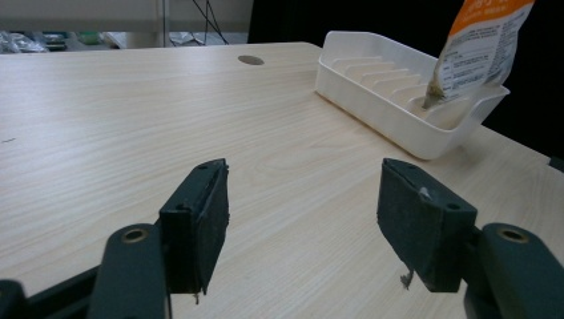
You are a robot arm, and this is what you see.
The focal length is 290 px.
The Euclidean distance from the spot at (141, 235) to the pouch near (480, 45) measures thirty-eight centimetres.
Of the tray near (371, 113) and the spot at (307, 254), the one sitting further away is the tray near (371, 113).
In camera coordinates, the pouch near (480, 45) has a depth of thirty-one centimetres.
